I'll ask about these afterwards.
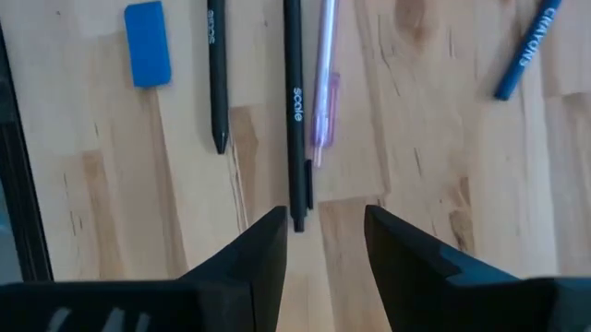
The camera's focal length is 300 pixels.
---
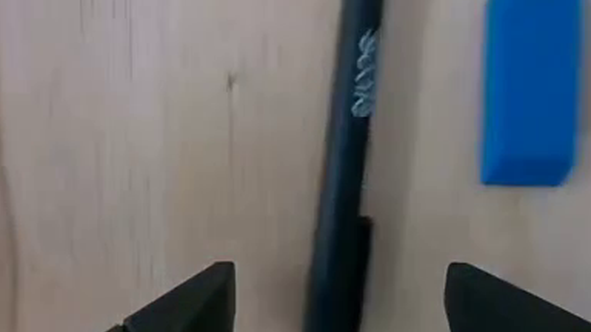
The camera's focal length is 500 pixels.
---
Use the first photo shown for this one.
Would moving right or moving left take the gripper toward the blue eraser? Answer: left
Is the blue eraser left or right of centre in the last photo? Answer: right
